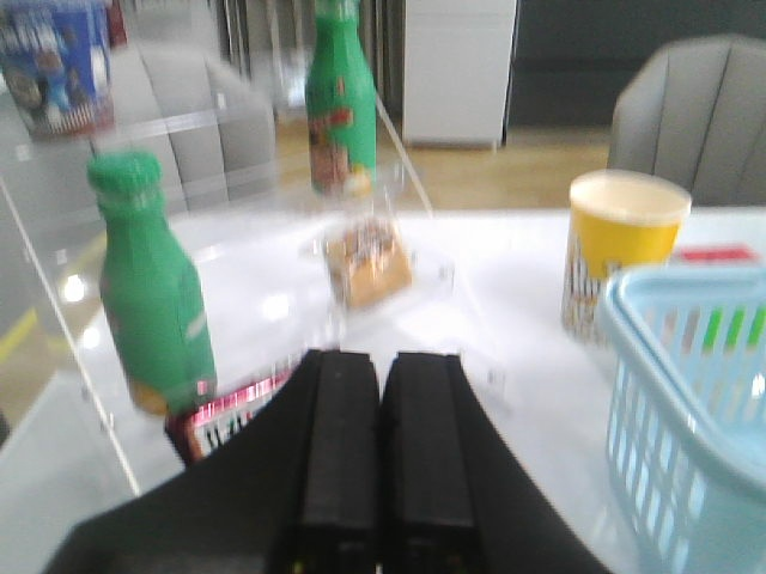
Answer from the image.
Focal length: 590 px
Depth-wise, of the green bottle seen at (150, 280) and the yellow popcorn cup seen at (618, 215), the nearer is the green bottle.
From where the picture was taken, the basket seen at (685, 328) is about 48.7cm away.
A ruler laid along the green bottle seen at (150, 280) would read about 19.1cm.
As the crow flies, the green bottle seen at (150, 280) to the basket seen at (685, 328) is 41.6cm.
